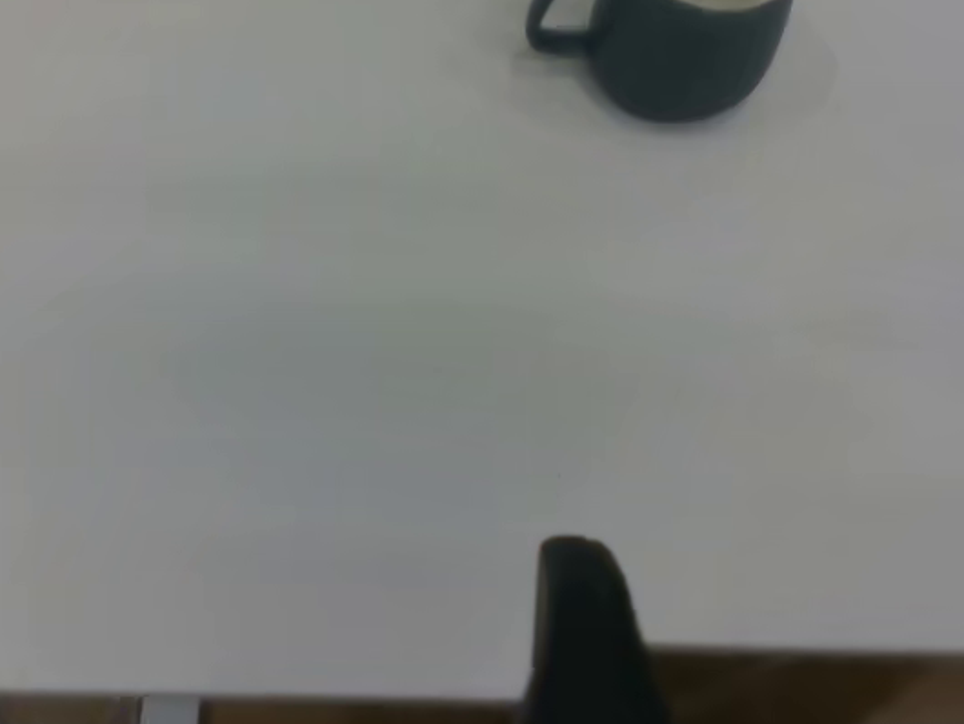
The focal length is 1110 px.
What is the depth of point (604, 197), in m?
0.55
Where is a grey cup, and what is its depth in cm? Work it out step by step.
Position in the image: (695, 11)
Endpoints: (528, 17), (788, 17)
Apparent size = 788 - 528 = 260 px
True size: about 12.2 cm
Depth = focal length * true size / apparent size = 1110 * 12.2 / 260 = 52.1 cm
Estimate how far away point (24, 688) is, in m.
0.45
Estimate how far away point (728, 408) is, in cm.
50.7
